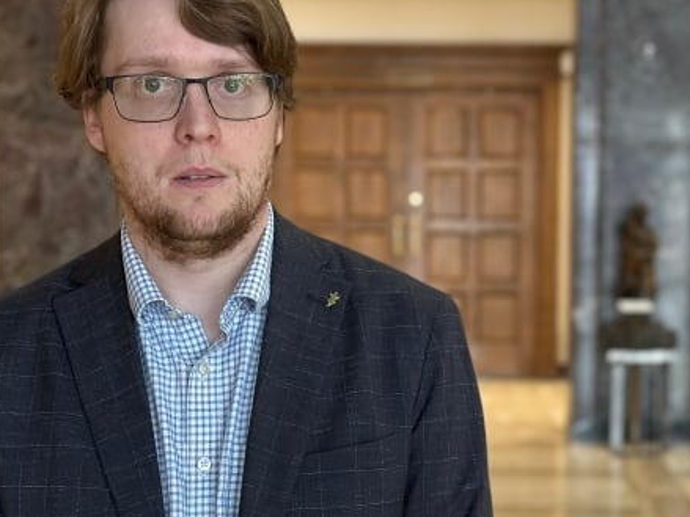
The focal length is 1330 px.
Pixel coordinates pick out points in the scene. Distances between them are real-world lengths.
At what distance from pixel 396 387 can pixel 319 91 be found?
426 inches

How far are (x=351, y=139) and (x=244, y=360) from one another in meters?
10.8

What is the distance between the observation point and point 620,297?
9.03 m

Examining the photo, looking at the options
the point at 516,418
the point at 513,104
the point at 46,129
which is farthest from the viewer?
the point at 513,104

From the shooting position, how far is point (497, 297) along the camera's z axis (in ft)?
41.2

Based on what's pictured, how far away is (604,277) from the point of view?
9.19m

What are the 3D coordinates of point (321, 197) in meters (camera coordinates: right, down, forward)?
(-0.22, -0.58, 12.62)

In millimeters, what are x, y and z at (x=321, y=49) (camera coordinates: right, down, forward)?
(-215, -1916, 12187)

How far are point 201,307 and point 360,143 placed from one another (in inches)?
424

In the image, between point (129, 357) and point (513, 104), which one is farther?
point (513, 104)

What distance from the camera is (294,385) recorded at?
1.75 metres

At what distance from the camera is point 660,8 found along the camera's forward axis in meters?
9.01

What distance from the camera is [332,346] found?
5.89 ft

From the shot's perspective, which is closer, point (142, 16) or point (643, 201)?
point (142, 16)

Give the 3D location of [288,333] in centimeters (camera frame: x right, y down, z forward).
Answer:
(-8, 10, 178)

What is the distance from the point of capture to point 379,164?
12.5m

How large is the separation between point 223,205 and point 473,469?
48cm

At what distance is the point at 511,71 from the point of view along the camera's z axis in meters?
12.3

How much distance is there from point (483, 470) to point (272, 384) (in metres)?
0.31

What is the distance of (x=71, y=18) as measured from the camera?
68.9 inches

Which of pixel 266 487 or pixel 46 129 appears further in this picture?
pixel 46 129

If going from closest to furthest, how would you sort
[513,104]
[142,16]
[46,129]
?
[142,16], [46,129], [513,104]

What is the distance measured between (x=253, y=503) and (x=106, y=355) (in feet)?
0.93
